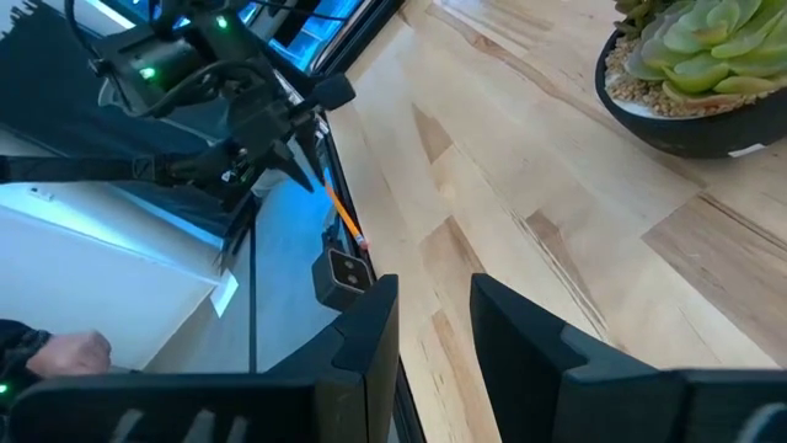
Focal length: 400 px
In the gripper's camera frame: up or down to point at the plant seen at column 711, row 47?

Up from the camera's view.

how far ahead along the gripper direction is the plant seen at column 711, row 47
Answer in centimetres.

Estimated 8.3 cm.

The plant seen at column 711, row 47, relative to the gripper: left side or right side?

Hmm, right.

